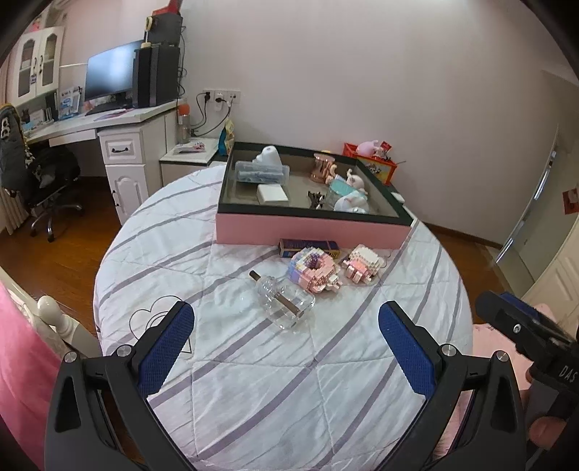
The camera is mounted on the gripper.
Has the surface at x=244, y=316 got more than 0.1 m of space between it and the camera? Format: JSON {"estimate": true}
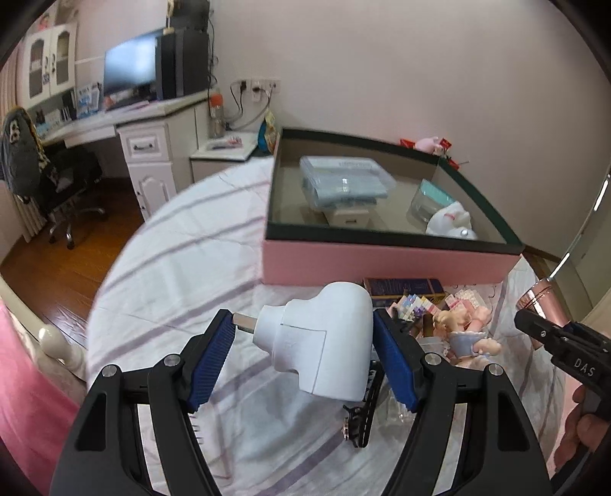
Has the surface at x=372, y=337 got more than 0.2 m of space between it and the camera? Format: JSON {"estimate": false}
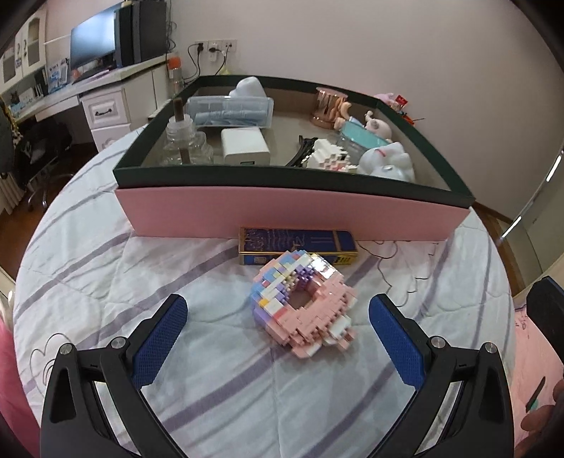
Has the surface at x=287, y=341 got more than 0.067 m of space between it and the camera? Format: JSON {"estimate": true}
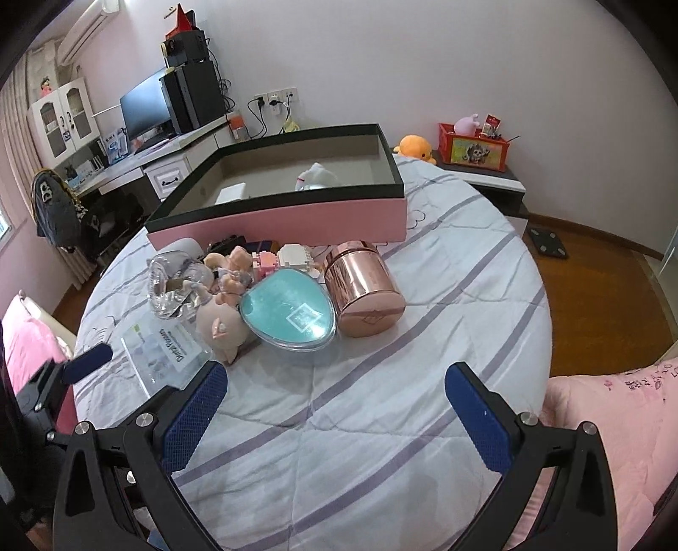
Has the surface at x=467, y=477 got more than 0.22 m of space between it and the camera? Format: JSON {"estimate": false}
